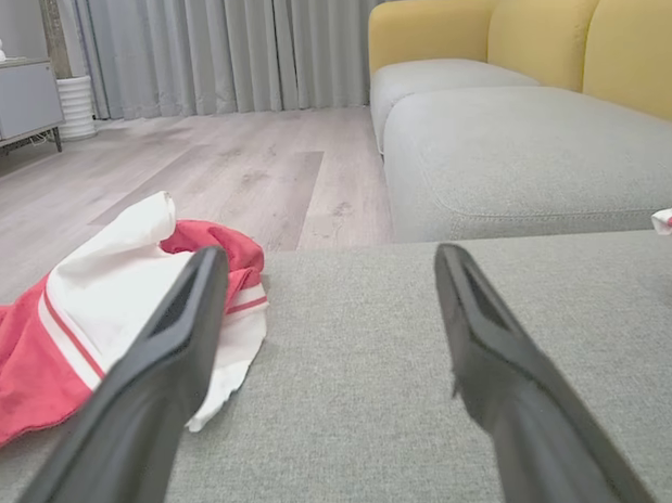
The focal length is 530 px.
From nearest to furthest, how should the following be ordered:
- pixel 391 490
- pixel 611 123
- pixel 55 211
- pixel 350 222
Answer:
pixel 391 490 → pixel 611 123 → pixel 350 222 → pixel 55 211

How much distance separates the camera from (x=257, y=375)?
0.326m

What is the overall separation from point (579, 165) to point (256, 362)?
0.615m

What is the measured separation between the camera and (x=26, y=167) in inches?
99.11

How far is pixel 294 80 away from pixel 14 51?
1.721 meters

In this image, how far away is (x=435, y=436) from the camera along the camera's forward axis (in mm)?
270

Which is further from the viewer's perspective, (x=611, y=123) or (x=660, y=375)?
(x=611, y=123)

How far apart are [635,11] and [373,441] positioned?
1.447 metres

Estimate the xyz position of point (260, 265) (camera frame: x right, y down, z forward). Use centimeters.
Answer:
(-6.3, 1.1, 44.0)

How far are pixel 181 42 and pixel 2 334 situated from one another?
144.73 inches

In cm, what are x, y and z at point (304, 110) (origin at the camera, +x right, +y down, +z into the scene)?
(-22.0, -99.7, 368.1)

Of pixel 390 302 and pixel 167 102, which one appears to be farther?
pixel 167 102

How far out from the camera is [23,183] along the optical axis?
2255 mm

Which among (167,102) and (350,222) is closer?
(350,222)

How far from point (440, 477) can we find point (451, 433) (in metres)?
0.028

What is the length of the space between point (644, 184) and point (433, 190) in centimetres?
28.1

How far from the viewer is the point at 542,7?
74.94 inches

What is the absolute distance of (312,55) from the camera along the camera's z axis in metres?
3.586

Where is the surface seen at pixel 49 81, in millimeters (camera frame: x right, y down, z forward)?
(-1480, -877, 2652)

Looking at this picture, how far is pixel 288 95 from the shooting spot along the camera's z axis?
3.688 m

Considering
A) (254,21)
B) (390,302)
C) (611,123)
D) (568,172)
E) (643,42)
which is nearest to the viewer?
(390,302)

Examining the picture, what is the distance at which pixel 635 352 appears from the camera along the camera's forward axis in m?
0.314

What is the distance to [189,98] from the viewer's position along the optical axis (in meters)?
3.704
